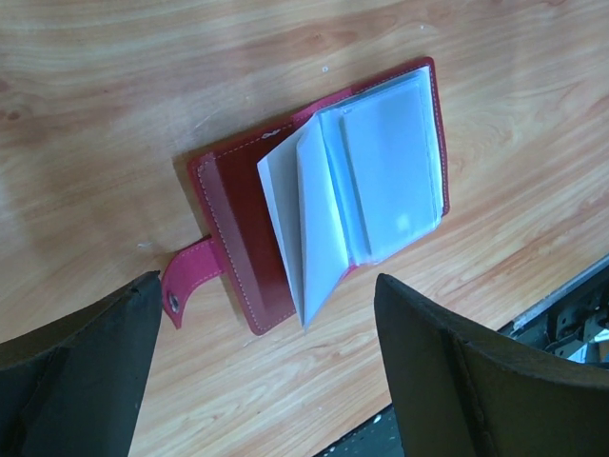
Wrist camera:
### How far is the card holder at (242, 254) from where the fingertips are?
59 millimetres

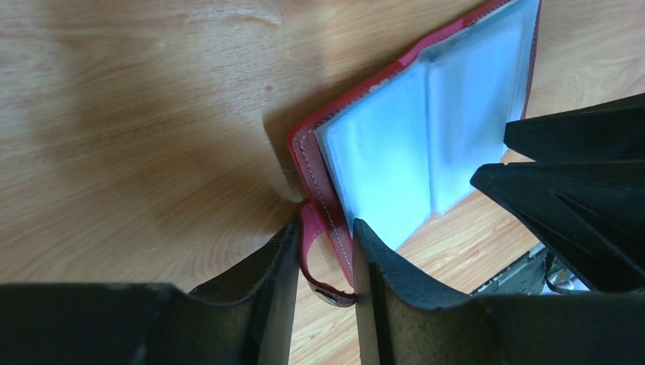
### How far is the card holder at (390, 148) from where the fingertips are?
45 millimetres

